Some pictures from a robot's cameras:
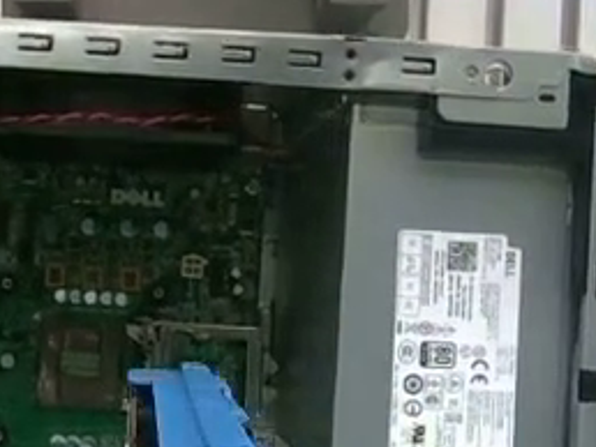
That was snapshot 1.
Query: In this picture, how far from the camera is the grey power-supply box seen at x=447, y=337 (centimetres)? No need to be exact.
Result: roughly 32 cm
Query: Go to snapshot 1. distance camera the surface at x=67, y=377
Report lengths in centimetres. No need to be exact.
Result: roughly 44 cm
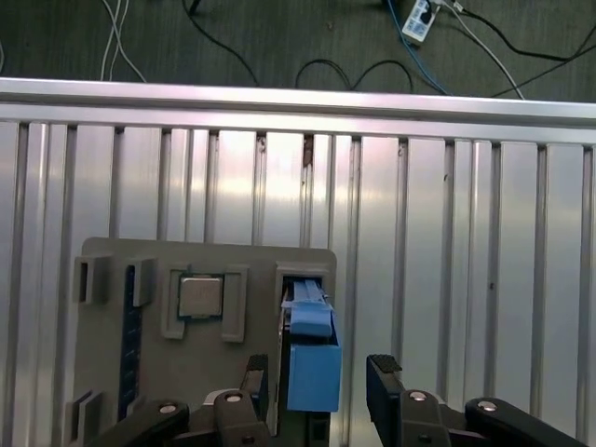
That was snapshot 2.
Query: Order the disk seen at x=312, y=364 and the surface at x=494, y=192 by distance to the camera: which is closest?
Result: the disk seen at x=312, y=364
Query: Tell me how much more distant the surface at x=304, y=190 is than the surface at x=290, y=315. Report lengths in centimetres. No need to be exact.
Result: roughly 16 cm
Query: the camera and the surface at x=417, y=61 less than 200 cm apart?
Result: yes
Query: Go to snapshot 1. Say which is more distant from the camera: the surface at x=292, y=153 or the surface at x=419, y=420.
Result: the surface at x=292, y=153
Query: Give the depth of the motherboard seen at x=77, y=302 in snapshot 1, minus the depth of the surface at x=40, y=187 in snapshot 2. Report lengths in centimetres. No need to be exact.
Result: 13 cm
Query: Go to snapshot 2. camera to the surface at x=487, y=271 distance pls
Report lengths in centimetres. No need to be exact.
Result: roughly 32 cm
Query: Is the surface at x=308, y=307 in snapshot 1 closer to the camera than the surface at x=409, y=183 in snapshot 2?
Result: no
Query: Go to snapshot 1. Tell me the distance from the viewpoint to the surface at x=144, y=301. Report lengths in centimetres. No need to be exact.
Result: roughly 44 cm
